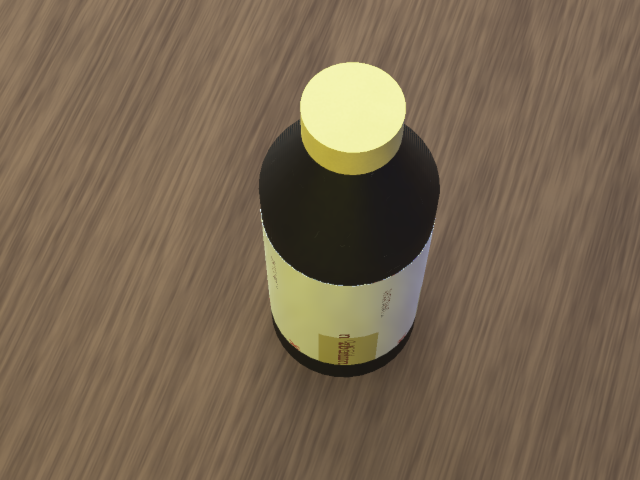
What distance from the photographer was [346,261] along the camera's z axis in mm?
361

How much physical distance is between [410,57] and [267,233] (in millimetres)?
173

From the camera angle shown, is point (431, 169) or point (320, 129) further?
point (431, 169)

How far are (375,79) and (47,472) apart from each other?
0.209 m

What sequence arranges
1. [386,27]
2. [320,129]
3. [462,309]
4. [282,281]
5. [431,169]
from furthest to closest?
[386,27] > [462,309] > [282,281] > [431,169] > [320,129]

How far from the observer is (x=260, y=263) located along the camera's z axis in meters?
0.480

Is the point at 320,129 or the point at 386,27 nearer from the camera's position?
the point at 320,129

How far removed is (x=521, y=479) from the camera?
1.450 feet

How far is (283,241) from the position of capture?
36.7cm

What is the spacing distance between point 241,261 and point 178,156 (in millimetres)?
57

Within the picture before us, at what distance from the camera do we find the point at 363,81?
336 mm

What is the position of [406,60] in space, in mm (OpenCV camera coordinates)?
(39, -80, 522)

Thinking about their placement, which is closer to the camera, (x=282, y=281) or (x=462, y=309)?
(x=282, y=281)

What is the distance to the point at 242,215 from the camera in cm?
48.9

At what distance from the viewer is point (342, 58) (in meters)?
0.523

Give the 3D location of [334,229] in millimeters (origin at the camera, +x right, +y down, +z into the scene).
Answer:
(4, -3, 355)

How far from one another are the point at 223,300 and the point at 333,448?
0.075 meters

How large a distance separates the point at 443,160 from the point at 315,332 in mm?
118

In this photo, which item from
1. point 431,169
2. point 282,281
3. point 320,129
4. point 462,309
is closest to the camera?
point 320,129

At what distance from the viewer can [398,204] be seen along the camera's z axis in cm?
35.4

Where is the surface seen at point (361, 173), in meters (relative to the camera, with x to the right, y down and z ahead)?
(0.012, -0.019, 0.338)

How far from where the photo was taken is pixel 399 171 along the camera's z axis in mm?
350

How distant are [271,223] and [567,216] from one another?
170 mm
